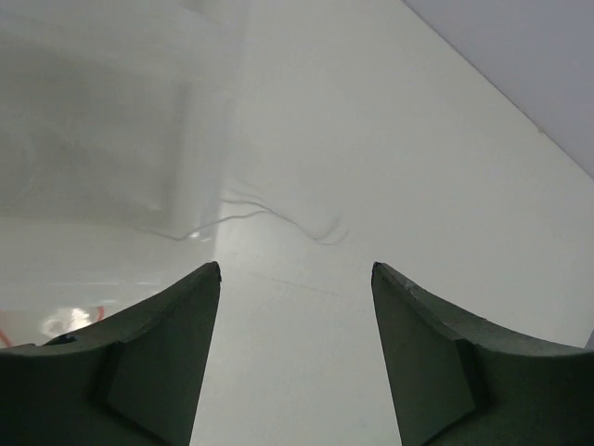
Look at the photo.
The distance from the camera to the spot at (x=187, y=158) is 0.253 m.
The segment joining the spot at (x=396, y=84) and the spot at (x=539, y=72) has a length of 0.130 m.
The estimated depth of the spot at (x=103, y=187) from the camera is 0.232 m.
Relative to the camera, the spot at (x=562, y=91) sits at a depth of 0.338 m.
